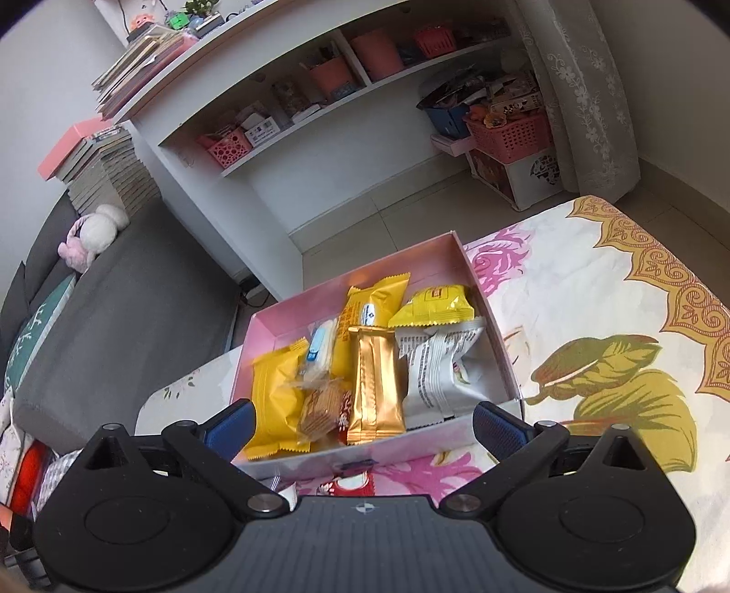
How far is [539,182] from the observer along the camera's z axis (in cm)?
79.1

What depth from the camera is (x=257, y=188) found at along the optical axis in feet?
3.479

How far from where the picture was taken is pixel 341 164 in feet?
3.512

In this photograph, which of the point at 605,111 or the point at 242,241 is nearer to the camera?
the point at 605,111

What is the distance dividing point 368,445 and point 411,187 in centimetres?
111.1

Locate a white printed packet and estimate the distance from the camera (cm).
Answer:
(438, 370), 23.1 cm

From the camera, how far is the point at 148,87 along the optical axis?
1.367 ft

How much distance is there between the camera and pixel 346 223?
47.72 inches

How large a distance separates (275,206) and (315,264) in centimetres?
25.6

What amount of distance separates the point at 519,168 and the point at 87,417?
44.30 inches

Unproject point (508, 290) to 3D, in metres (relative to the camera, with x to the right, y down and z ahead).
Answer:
(0.133, -0.030, 0.298)

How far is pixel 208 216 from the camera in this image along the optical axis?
700 mm

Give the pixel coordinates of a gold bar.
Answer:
(376, 388)

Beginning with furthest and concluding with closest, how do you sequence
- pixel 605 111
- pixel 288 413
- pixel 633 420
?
pixel 605 111 → pixel 288 413 → pixel 633 420

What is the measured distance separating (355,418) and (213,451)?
6.39 inches

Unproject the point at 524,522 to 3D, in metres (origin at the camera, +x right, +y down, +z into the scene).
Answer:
(0.027, 0.035, 0.047)

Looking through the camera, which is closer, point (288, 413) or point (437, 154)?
point (288, 413)

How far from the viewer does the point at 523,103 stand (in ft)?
1.996

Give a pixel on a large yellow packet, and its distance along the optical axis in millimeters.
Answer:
(273,402), 287 millimeters

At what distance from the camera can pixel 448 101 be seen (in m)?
0.808
